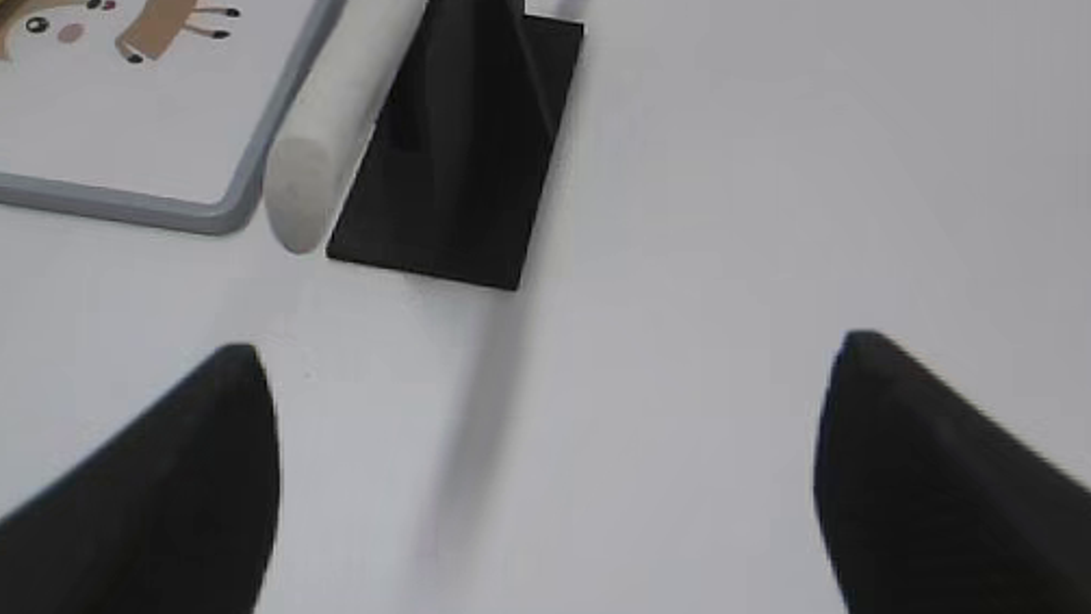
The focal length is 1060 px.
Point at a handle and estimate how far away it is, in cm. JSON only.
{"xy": [363, 90], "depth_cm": 28.5}
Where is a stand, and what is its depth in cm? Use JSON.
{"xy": [467, 133], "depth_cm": 42.3}
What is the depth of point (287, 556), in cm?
35.1
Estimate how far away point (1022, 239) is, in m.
0.448
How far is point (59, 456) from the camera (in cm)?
37.0
